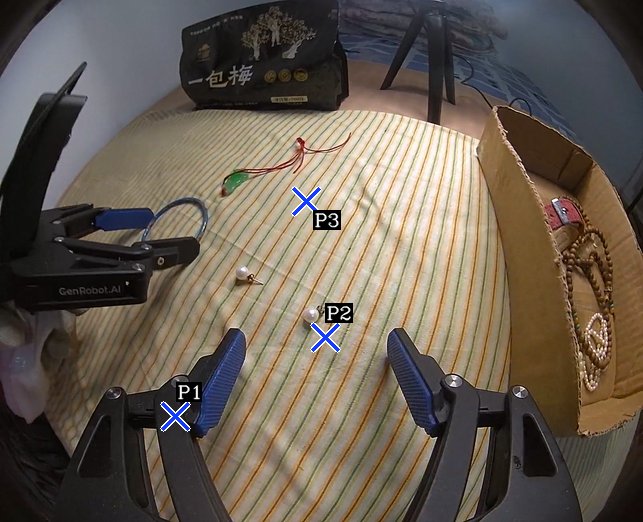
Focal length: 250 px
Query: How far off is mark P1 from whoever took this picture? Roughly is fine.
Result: The camera is separated from mark P1 by 5 centimetres.
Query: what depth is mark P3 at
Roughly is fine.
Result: Mark P3 sits 18 centimetres from the camera.
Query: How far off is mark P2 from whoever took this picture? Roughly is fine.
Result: The picture puts mark P2 at a depth of 13 centimetres.
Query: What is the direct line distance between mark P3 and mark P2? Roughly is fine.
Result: The vector from mark P3 to mark P2 has a length of 10 centimetres.
